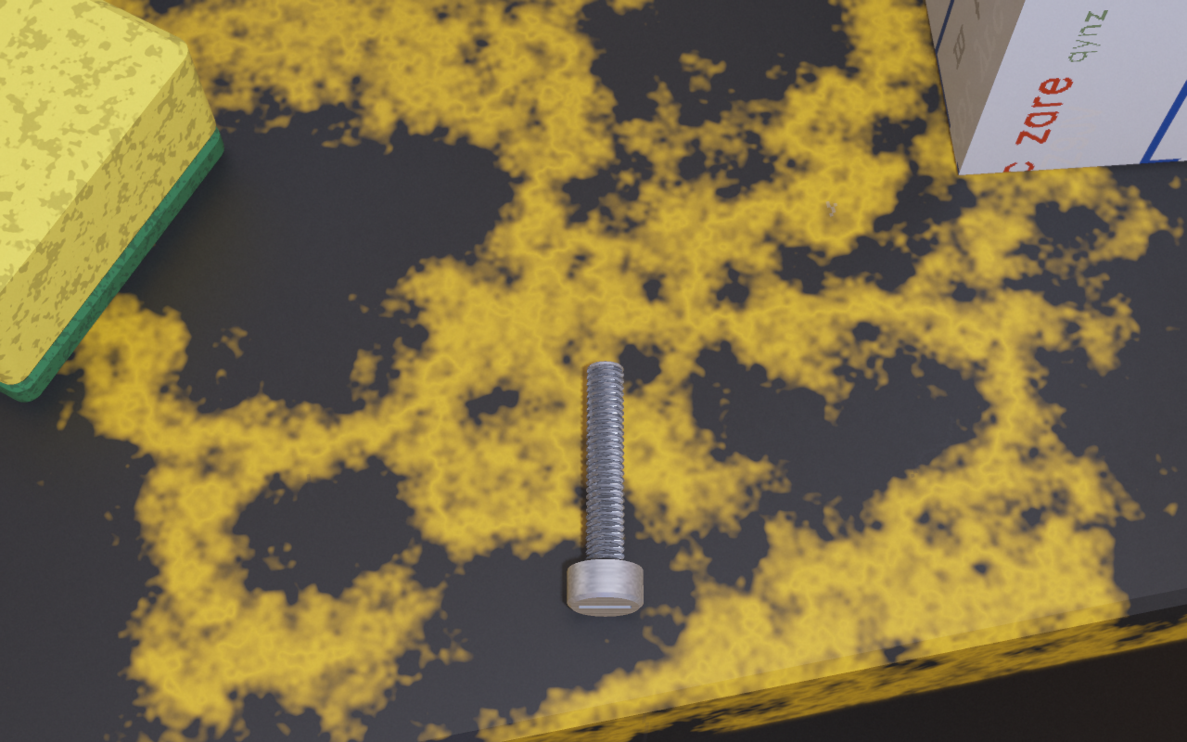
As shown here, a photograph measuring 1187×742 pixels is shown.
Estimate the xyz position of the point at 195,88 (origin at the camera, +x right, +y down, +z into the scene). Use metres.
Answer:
(-0.064, -0.045, 0.269)

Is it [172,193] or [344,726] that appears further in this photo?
[172,193]

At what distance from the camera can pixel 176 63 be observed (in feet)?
0.856

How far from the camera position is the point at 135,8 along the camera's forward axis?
301 mm

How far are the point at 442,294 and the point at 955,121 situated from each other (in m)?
0.092

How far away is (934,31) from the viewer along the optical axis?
0.972 feet

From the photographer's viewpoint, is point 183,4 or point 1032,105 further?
point 183,4

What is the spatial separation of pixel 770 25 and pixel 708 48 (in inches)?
0.48

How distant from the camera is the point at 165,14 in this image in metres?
0.301

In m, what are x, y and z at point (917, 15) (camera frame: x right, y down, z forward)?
(0.058, -0.064, 0.301)

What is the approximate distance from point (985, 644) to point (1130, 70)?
9.2 centimetres

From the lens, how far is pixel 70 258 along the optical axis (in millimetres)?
258

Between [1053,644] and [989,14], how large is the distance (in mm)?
99

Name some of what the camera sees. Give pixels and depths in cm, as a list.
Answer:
- bolt (604,563): 24.7 cm

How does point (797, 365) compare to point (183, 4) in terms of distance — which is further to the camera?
point (183, 4)

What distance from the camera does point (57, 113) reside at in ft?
0.837

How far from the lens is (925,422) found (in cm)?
26.8

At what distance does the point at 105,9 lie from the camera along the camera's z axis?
0.263 m
